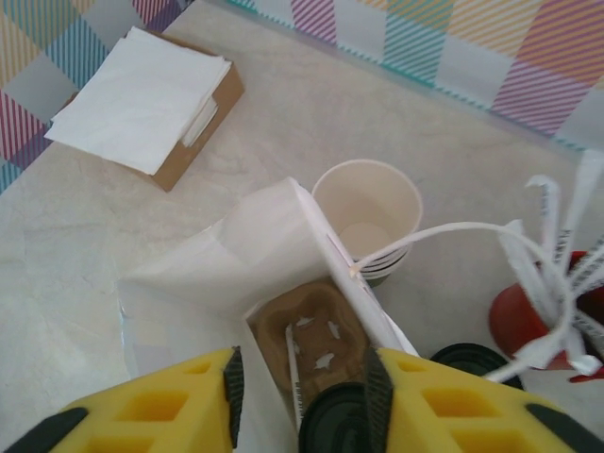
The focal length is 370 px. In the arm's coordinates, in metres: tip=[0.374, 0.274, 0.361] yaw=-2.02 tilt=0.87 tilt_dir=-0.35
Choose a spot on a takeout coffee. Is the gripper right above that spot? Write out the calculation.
Takeout coffee: at (335, 419)
Going straight down, the gripper lands at: (335, 380)
Gap right in the image ≈ -0.001 m
Gap up in the image ≈ -0.028 m
Image right, in the arm's axes = (cos(yaw), sin(yaw)) = (cos(-2.02), sin(-2.02)) = (-0.434, -0.901)
Image up, in the arm's axes = (-sin(yaw), cos(yaw)) = (0.901, -0.434)
Move = gap right × image right + gap up × image up = -0.001 × (-0.434, -0.901) + (-0.028) × (0.901, -0.434) = (-0.025, 0.013) m
Target = tip + move = (0.374, 0.274) + (-0.025, 0.013) = (0.349, 0.287) m
Distance to move = √((-0.025)² + 0.013²) = 0.028 m
Lined up (within 0.02 m)? 0.028 ≥ 0.02, so no
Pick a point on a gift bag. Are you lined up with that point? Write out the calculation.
Gift bag: at (256, 256)
Going straight down, the gripper lands at: (335, 380)
Gap right in the image ≈ -0.049 m
Gap up in the image ≈ 0.082 m
Image right, in the arm's axes = (cos(yaw), sin(yaw)) = (cos(-2.02), sin(-2.02)) = (-0.434, -0.901)
Image up, in the arm's axes = (-sin(yaw), cos(yaw)) = (0.901, -0.434)
Move = gap right × image right + gap up × image up = -0.049 × (-0.434, -0.901) + 0.082 × (0.901, -0.434) = (0.095, 0.009) m
Target = tip + move = (0.374, 0.274) + (0.095, 0.009) = (0.469, 0.283) m
Distance to move = √(0.095² + 0.009²) = 0.095 m
Lined up (within 0.02 m)? 0.095 ≥ 0.02, so no
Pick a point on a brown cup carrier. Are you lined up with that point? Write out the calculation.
Brown cup carrier: at (316, 344)
Going straight down, the gripper lands at: (335, 380)
Gap right in the image ≈ -0.024 m
Gap up in the image ≈ 0.040 m
Image right, in the arm's axes = (cos(yaw), sin(yaw)) = (cos(-2.02), sin(-2.02)) = (-0.434, -0.901)
Image up, in the arm's axes = (-sin(yaw), cos(yaw)) = (0.901, -0.434)
Move = gap right × image right + gap up × image up = -0.024 × (-0.434, -0.901) + 0.040 × (0.901, -0.434) = (0.046, 0.004) m
Target = tip + move = (0.374, 0.274) + (0.046, 0.004) = (0.420, 0.278) m
Distance to move = √(0.046² + 0.004²) = 0.046 m
Lined up (within 0.02 m)? 0.046 ≥ 0.02, so no
